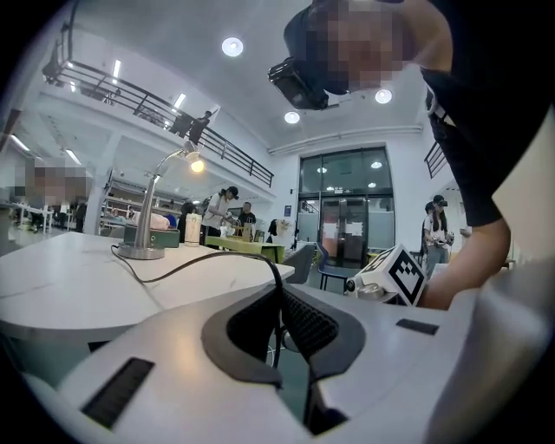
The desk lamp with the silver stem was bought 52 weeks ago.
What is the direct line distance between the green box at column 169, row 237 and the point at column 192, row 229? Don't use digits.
Fourteen centimetres.
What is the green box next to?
the desk lamp
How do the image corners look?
dark, from the fisheye view
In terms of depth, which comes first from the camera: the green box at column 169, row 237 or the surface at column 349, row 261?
The green box at column 169, row 237.
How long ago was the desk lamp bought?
52 weeks ago
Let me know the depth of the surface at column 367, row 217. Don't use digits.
Three hundred seventy centimetres.
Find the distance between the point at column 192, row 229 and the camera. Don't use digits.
Sixty-two centimetres.
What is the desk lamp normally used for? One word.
lighting
